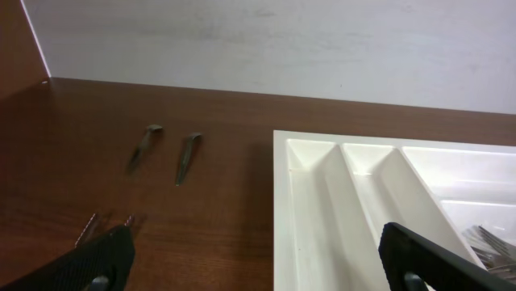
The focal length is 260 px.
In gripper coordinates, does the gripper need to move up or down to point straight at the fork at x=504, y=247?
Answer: Shift down.
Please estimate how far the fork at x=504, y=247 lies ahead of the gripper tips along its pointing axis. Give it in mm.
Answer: Looks like 136 mm.
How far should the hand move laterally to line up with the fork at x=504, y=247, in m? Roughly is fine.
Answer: Best guess: 0.27 m to the right.
